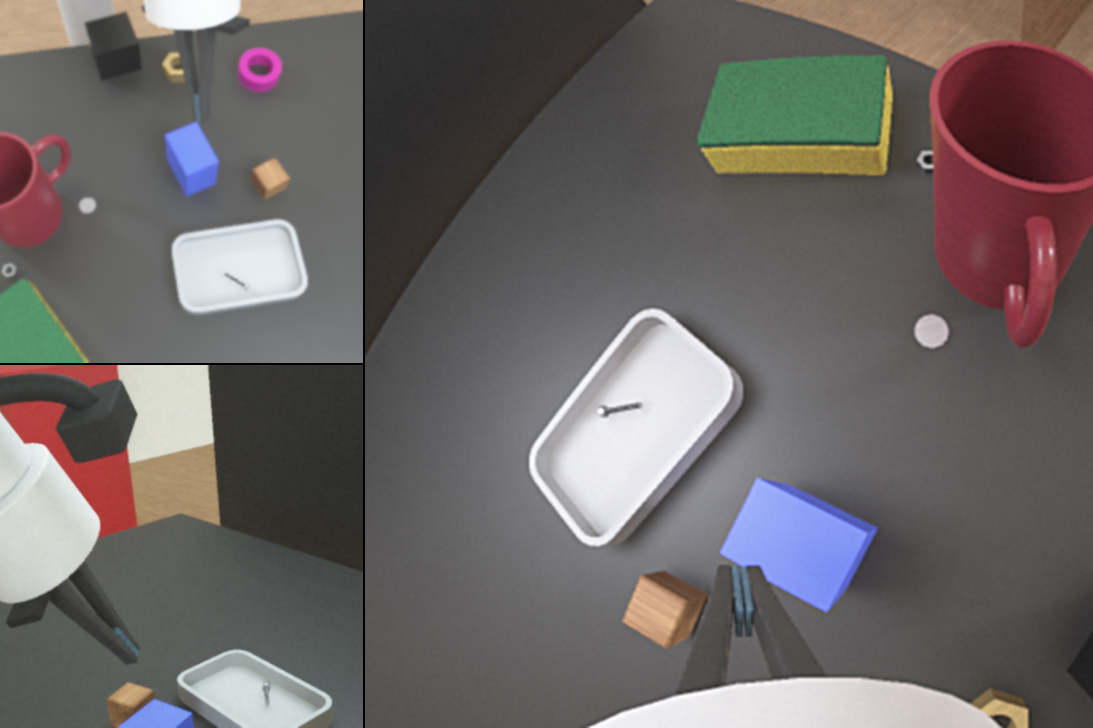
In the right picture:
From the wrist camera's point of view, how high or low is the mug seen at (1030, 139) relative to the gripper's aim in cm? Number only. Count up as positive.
+17.8
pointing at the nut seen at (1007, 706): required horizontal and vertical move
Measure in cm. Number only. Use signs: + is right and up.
+13.1, -9.0
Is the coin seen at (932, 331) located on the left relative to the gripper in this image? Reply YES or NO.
NO
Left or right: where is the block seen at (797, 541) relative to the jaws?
right
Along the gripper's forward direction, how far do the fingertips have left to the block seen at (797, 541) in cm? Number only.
4.7
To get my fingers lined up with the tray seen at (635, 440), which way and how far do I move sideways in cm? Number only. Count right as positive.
-5.3
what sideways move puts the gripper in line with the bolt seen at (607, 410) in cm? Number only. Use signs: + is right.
-7.0
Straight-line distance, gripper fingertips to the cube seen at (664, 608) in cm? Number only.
10.9
